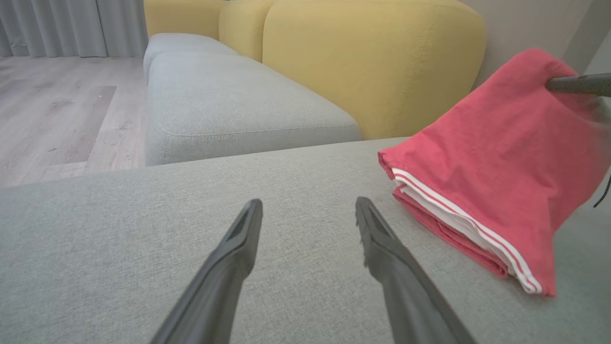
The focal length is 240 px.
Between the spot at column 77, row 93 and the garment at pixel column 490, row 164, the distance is 228.7 cm.
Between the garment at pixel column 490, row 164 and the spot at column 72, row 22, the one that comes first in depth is the garment at pixel column 490, row 164.
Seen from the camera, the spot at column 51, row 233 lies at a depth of 19.7 cm.
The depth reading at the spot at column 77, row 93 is 161.4 cm.
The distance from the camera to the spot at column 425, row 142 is 26.0 cm.
